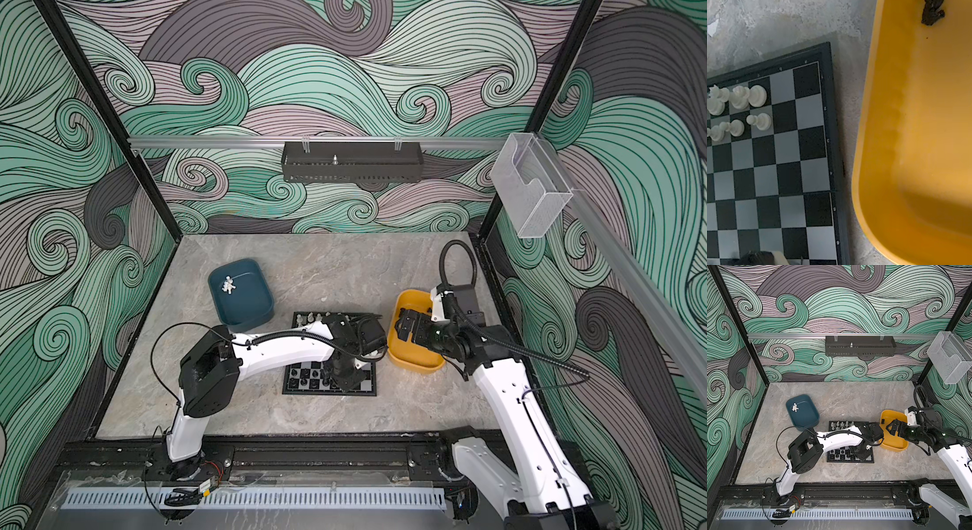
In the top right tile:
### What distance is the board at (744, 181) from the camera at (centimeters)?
approximately 33.2 cm

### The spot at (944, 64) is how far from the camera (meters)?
approximately 0.271 m

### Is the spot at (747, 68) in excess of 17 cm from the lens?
yes

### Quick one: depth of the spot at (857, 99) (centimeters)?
approximately 30.6 cm

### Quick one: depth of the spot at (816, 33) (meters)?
approximately 0.329 m

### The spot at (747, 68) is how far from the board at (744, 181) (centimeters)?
approximately 10.9 cm

